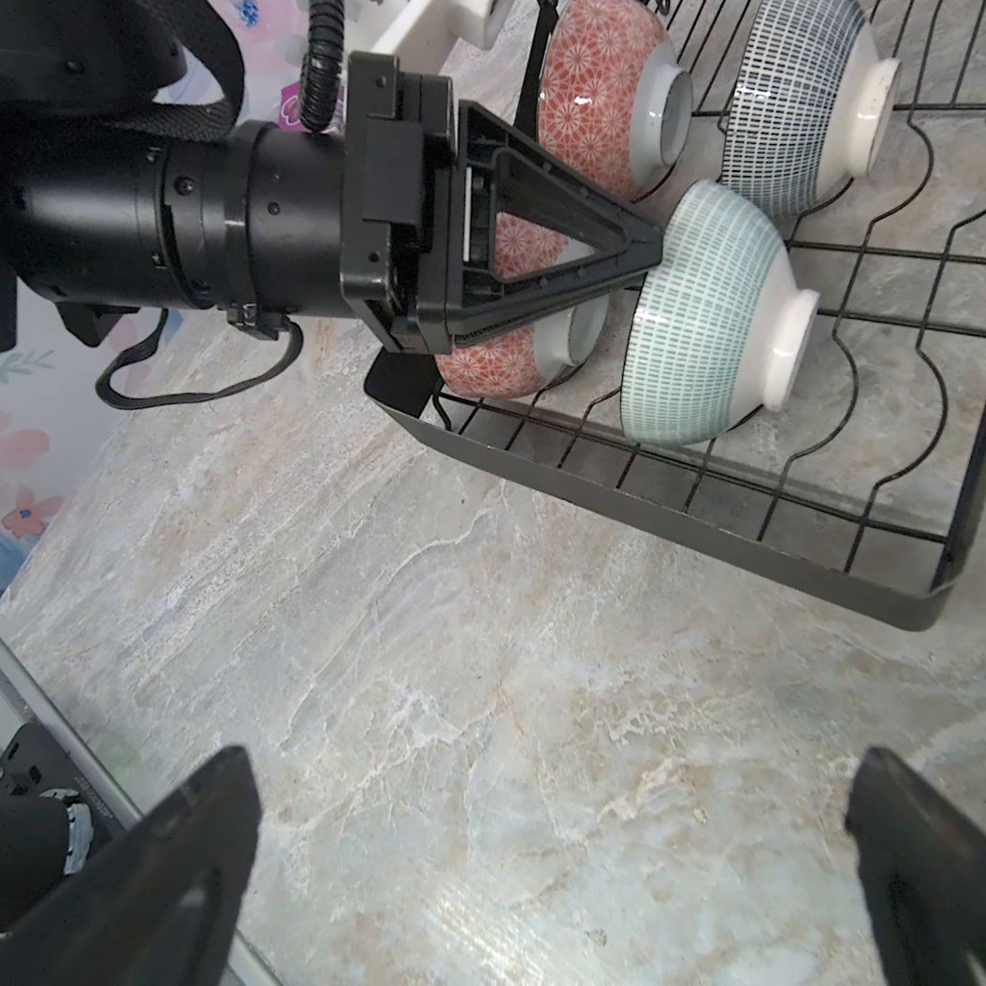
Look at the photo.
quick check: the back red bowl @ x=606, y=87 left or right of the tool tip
right
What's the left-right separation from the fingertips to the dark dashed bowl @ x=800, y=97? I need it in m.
right by 0.105
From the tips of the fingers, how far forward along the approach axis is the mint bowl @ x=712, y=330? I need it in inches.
6.9
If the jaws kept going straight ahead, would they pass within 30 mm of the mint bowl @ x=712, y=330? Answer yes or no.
No
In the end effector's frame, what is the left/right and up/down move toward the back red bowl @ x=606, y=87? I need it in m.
right by 0.021; up by 0.089
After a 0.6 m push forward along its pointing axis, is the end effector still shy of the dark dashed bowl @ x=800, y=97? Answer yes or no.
No
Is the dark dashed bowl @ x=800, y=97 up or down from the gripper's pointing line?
up
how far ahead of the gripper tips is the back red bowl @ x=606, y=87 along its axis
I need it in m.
0.308
